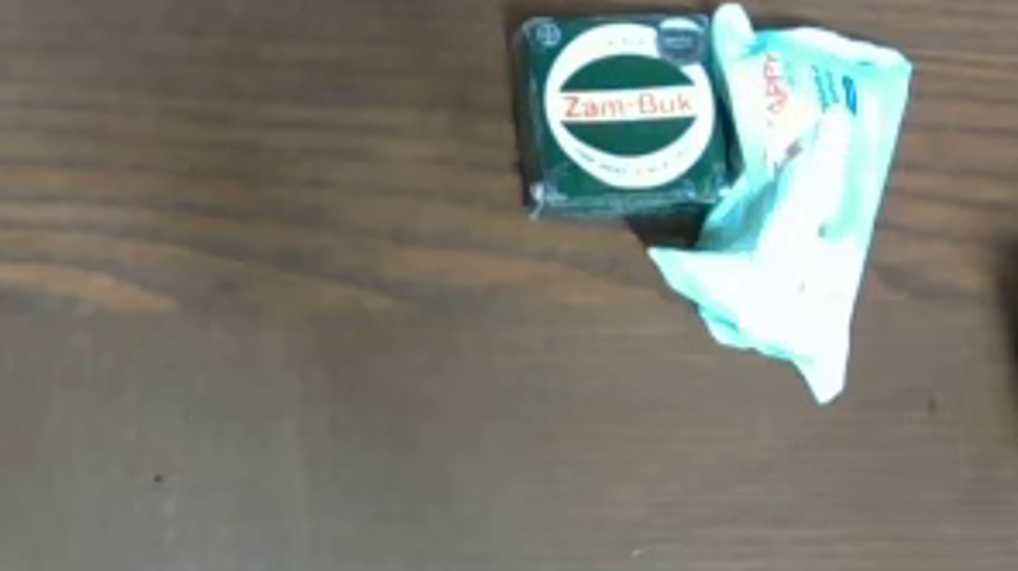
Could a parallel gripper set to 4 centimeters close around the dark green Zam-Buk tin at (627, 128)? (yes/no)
No.
